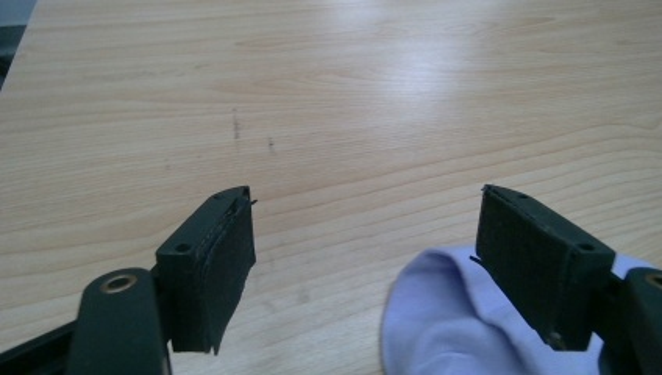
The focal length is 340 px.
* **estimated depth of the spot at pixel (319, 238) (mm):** 183
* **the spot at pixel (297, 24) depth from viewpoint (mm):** 308
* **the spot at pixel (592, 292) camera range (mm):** 68
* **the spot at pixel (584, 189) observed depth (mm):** 217
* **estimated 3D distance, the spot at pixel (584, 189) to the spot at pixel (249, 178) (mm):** 213
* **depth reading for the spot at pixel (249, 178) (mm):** 203
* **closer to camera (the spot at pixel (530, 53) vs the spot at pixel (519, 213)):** spot at pixel (519, 213)
